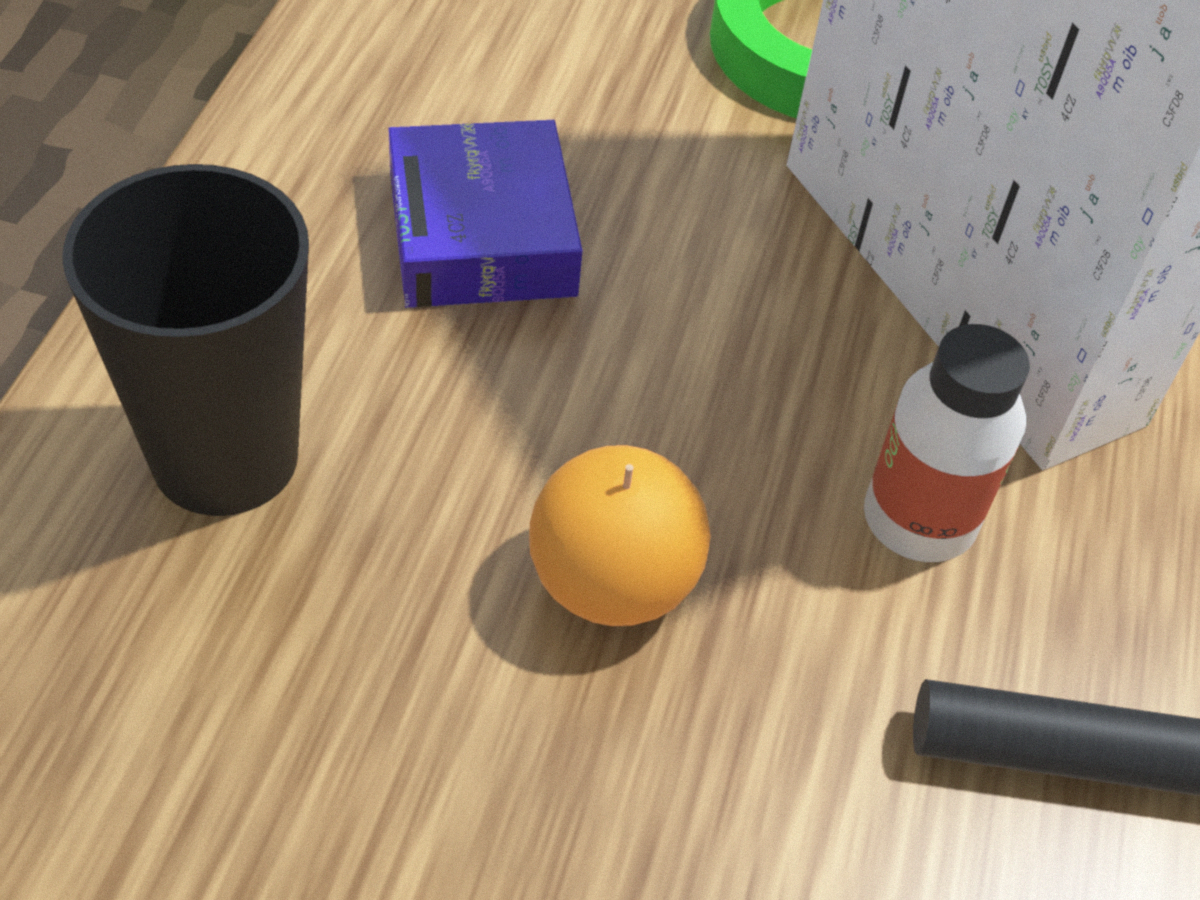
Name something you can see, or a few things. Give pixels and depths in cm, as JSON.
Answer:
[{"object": "bottle", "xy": [949, 445], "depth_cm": 53.3}, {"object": "box", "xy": [483, 213], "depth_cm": 63.5}]

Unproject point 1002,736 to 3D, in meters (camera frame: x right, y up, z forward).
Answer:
(0.129, -0.092, 0.515)

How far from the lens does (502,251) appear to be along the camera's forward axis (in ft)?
2.045

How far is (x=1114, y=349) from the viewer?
561mm

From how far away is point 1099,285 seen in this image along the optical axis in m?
0.545

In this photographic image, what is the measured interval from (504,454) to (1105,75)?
0.246 m

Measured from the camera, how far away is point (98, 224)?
0.513 meters

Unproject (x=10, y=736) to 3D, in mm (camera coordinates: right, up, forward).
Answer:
(-188, -91, 514)

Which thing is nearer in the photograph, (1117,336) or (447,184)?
(1117,336)

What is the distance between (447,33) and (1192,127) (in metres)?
0.373

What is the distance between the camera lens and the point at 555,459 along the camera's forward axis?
0.598 meters

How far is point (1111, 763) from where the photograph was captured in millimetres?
515

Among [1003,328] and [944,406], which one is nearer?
[944,406]

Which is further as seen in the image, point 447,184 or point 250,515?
point 447,184

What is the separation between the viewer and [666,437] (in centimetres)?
60.8

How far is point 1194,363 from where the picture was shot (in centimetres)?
65.2

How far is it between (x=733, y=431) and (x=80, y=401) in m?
0.244

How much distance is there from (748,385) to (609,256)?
0.280 ft
